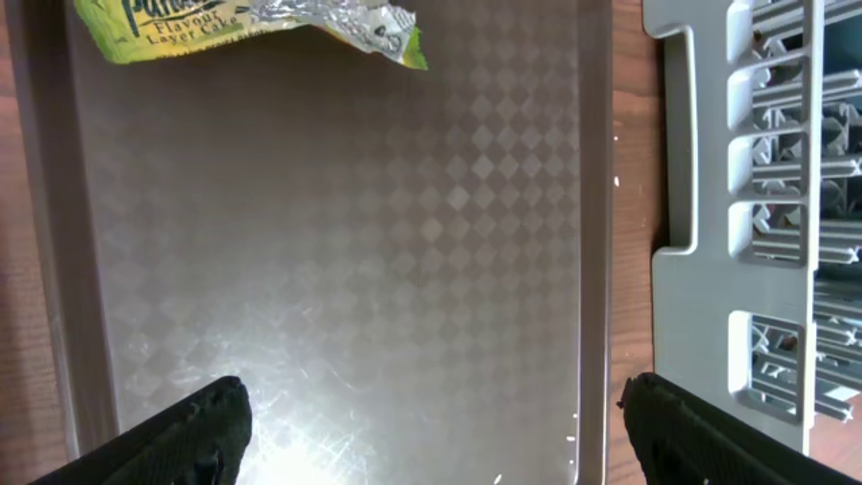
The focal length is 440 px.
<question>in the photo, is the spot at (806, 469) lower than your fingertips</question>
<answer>yes</answer>
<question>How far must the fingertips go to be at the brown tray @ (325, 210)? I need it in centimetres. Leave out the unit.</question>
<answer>15.6</answer>
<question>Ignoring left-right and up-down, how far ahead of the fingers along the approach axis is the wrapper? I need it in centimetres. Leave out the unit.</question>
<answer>13.6</answer>
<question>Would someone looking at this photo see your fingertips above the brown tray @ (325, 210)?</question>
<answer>no</answer>
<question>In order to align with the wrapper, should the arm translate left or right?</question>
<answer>left</answer>
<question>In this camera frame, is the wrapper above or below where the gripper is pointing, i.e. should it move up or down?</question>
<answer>up</answer>
